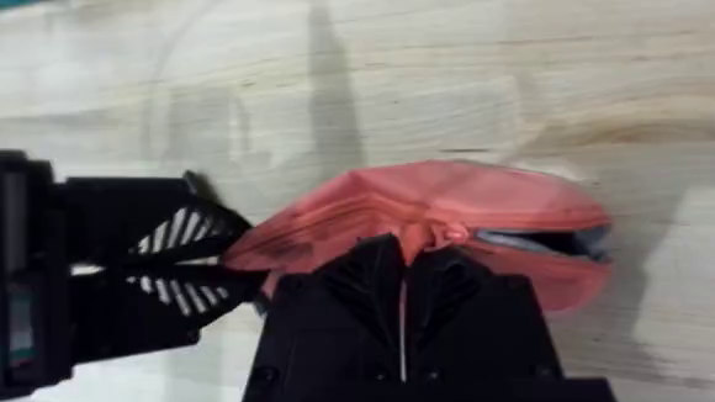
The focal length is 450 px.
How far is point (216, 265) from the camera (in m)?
0.250
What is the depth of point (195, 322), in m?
0.227
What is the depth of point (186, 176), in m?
0.357
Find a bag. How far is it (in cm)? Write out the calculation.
Pixel: (555, 216)
Edges: (268, 220), (600, 242)
Span in pixels = sqrt((600 - 268)^2 + (242 - 220)^2) = 333 px
Real span: about 18.1 cm
Distance = focal length * real span / span in pixels = 450 * 18.1 / 333 = 24.5 cm
